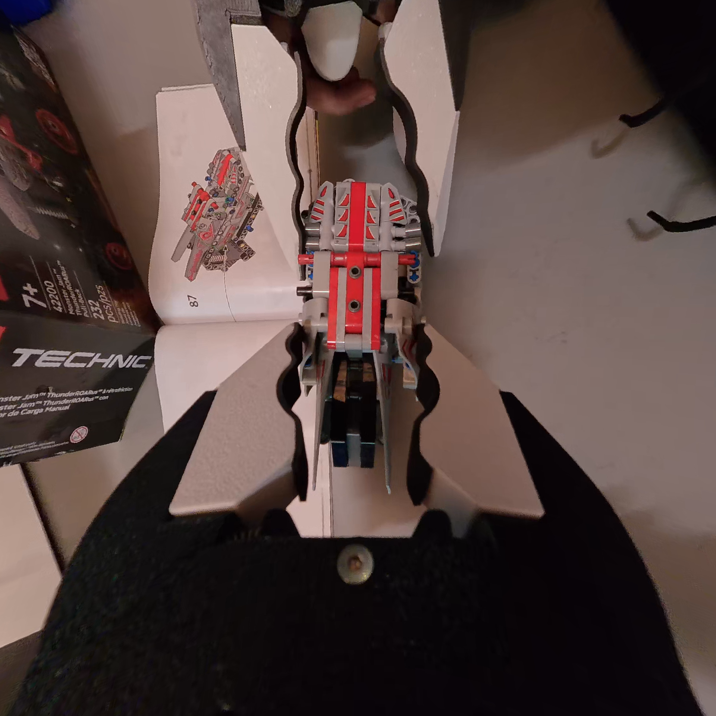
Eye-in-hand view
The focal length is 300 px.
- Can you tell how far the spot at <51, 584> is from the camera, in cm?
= 23
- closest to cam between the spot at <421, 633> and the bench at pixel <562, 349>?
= spot at <421, 633>
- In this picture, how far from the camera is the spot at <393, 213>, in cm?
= 16
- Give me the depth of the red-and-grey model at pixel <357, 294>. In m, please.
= 0.14
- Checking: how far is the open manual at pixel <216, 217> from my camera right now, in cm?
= 23
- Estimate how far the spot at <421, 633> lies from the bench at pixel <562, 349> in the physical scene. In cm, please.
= 23
